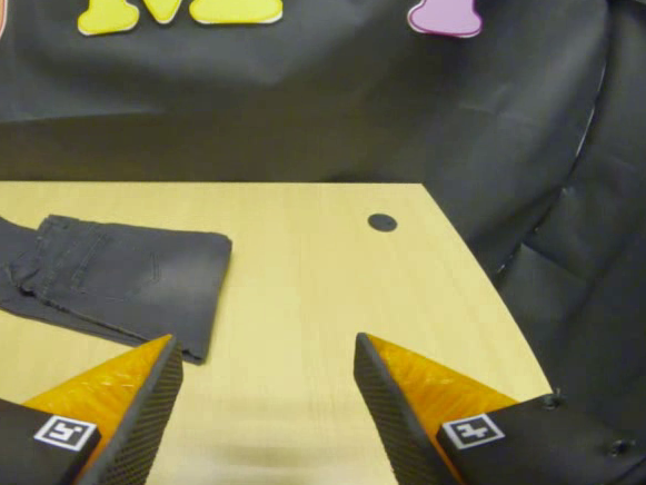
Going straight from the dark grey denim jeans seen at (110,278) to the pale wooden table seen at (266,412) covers 29 centimetres.
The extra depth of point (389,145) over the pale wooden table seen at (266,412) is 36 centimetres.
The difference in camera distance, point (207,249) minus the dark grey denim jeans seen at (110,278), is 8 centimetres.
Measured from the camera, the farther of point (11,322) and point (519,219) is point (519,219).
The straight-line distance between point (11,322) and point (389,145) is 76 centimetres.
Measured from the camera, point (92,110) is 51 centimetres away.
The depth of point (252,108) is 58 centimetres.
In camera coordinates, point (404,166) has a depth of 76 centimetres.
